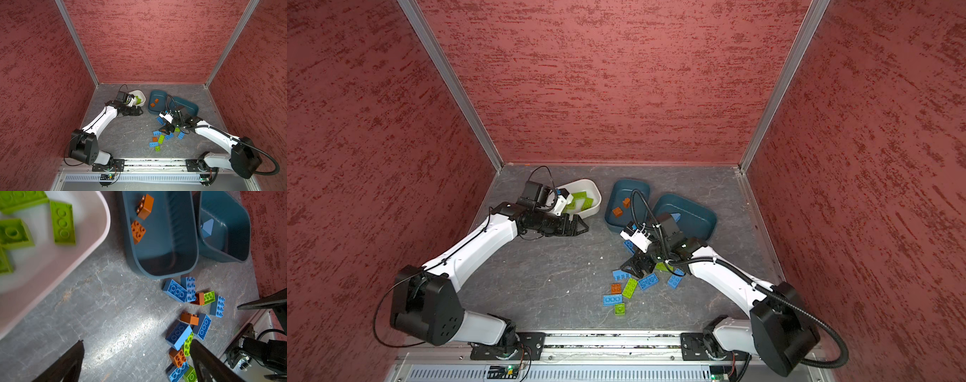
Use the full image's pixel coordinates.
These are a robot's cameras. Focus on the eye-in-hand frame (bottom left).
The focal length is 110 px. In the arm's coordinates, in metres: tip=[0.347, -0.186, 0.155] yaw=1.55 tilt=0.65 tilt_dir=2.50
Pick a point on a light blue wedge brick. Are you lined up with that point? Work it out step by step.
Light blue wedge brick: at (207, 228)
Spot straight below the gripper: (107, 314)
Offset right in the picture ≈ 0.268 m
Offset up in the picture ≈ 0.208 m
Picture right, in the arm's axes = (cos(yaw), sin(yaw)) = (cos(1.55), sin(1.55)) = (0.021, 1.000)
Picture up, in the arm's axes = (-sin(yaw), cos(yaw)) = (-1.000, 0.021)
Move = offset right · picture right + offset up · picture up = 0.268 · (0.021, 1.000) + 0.208 · (-1.000, 0.021) = (-0.202, 0.272) m
Target = tip + move = (0.347, -0.186) + (-0.202, 0.272) = (0.145, 0.086) m
Distance to move = √((-0.202)² + 0.272²) = 0.339 m
Lined up (within 0.02 m)? 0.339 ≥ 0.02, so no
